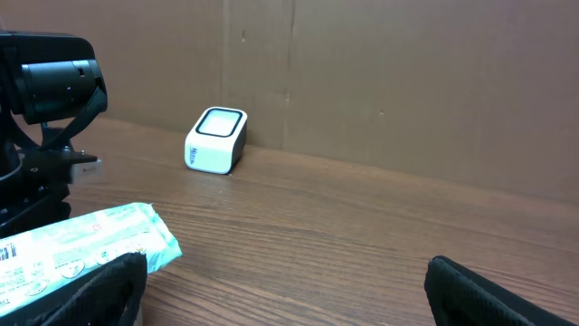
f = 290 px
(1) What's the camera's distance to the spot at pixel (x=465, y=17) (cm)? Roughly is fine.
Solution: roughly 48cm
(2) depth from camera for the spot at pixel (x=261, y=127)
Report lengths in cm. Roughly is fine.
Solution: roughly 65cm
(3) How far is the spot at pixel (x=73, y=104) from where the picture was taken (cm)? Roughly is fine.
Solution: roughly 25cm
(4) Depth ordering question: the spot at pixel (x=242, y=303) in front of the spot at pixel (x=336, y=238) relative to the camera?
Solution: yes
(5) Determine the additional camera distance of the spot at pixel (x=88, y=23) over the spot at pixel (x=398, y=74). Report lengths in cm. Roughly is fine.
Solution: roughly 13cm
